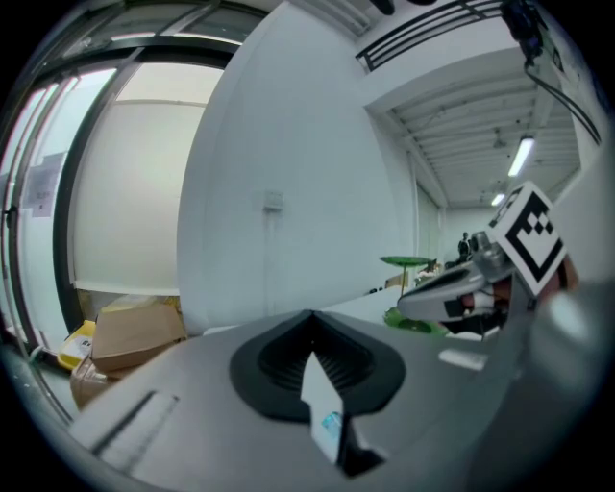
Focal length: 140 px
Which is nearer in depth, the point at (376, 256) or the point at (335, 184)?
the point at (335, 184)
Which is nearer in depth, the point at (204, 281) or the point at (373, 236)?
the point at (204, 281)
Which is nearer in depth, the point at (335, 225) or the point at (437, 234)?
the point at (335, 225)
What is the distance between the point at (335, 225) and the point at (436, 237), measured point to point?
453.0 cm
